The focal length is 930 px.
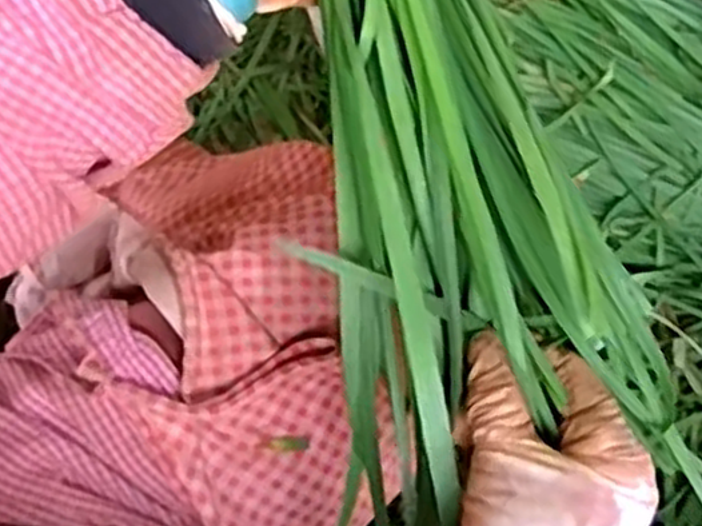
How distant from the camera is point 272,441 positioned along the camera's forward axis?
18.00 inches

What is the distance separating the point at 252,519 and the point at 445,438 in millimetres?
153

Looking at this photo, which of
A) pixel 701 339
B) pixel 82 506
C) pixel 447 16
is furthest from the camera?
pixel 701 339

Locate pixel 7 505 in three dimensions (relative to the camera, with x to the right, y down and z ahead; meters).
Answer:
(-0.148, 0.105, 0.434)

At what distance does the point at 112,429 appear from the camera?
0.451 meters

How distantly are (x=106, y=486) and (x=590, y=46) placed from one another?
563mm

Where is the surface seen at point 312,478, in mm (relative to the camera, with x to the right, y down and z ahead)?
(-17, 105, 469)

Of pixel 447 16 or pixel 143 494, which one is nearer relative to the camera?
pixel 447 16

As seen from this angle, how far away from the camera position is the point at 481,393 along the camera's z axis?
335mm

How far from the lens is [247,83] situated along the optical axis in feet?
2.872

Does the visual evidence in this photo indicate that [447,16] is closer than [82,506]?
Yes

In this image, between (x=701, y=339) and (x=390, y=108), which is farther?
(x=701, y=339)

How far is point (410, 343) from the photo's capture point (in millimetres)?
349

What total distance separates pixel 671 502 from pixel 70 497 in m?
0.448

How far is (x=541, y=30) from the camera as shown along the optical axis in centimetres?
80.0

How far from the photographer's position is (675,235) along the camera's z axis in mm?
759

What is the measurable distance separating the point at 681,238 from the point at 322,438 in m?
0.426

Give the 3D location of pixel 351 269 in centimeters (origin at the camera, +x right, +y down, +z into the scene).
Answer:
(0.1, 0.2, 36.1)

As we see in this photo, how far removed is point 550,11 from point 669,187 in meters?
0.197

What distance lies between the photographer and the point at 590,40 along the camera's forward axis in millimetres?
803

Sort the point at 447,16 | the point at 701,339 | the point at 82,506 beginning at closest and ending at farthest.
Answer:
the point at 447,16 → the point at 82,506 → the point at 701,339

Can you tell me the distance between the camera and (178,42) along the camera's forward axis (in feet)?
1.059

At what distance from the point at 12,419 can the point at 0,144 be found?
172 millimetres
